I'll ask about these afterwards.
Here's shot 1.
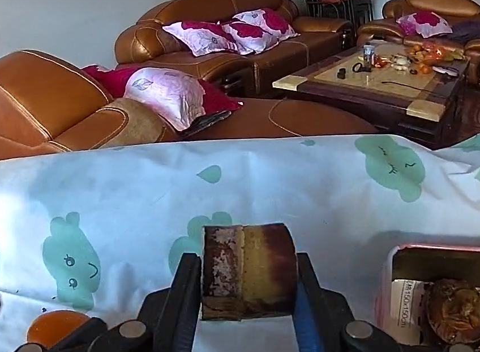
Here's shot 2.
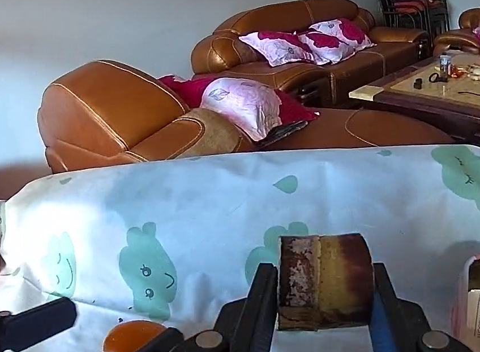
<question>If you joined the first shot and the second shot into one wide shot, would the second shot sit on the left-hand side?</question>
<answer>yes</answer>
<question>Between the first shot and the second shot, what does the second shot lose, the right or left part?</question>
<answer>right</answer>
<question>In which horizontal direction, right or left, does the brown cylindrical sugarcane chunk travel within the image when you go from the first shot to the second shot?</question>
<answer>right</answer>
